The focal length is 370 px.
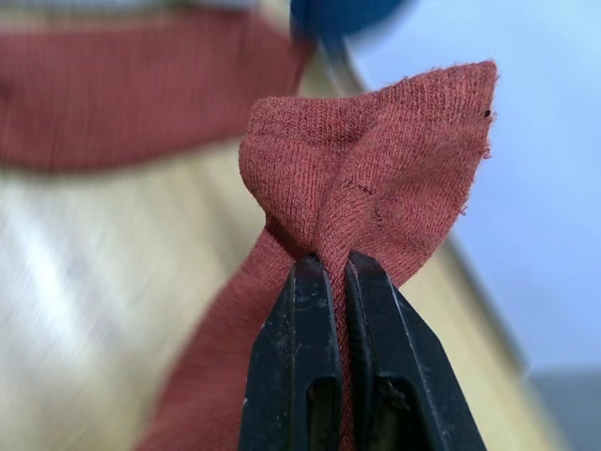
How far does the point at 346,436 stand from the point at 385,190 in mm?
63

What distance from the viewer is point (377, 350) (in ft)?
0.206

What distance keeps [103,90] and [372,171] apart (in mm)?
169

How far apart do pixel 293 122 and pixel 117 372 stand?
0.127 meters

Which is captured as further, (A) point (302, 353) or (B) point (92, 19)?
(B) point (92, 19)

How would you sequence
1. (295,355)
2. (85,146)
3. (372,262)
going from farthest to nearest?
(85,146), (372,262), (295,355)

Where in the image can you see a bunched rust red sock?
(375, 160)

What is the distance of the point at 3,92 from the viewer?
17.0 centimetres

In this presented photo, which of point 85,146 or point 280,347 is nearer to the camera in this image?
point 280,347

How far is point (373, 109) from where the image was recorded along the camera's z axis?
0.110 m

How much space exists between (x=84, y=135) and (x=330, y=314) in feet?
0.564

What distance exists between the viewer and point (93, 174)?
181 mm

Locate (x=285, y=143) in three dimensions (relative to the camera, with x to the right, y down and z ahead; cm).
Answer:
(-0.5, -2.5, 11.5)

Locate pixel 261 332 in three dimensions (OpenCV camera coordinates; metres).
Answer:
(-0.007, 0.020, 0.069)

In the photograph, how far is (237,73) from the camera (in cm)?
24.4

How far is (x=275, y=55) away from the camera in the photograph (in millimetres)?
262

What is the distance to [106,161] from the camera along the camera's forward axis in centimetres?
18.4

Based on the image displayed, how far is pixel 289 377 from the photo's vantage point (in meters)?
0.059
